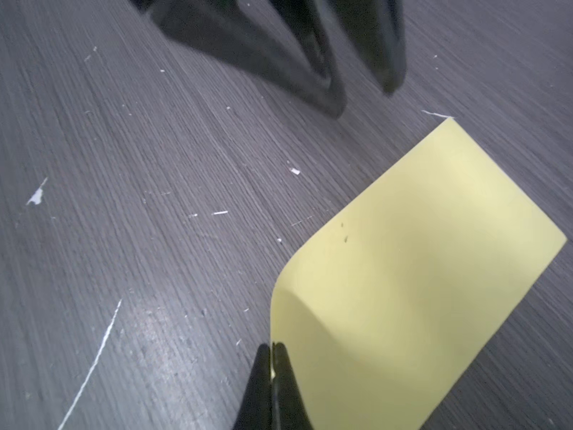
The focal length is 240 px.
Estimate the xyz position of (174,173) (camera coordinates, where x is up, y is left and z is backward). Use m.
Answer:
(0.026, 0.078, -0.163)

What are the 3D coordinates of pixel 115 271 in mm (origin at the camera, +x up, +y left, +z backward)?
(-32, 104, -142)

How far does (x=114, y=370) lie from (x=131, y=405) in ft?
0.063

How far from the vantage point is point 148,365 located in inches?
4.95

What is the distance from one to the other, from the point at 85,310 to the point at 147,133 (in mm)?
116

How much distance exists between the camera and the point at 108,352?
0.127 meters

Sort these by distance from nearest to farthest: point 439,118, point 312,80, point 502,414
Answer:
point 312,80 → point 502,414 → point 439,118

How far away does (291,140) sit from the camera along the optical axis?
174mm

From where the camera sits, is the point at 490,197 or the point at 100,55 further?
the point at 100,55

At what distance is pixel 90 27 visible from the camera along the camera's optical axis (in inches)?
8.33

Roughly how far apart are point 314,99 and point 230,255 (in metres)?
0.093

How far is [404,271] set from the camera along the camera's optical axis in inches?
5.64

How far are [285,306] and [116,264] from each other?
105 millimetres

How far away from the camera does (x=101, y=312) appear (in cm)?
13.4

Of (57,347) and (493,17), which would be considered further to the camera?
(493,17)

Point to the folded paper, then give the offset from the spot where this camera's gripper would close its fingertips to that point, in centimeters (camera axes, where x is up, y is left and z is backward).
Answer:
[412,278], offset (1.6, -7.7, -4.8)

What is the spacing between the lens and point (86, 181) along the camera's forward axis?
0.161m

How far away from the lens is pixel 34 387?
121mm
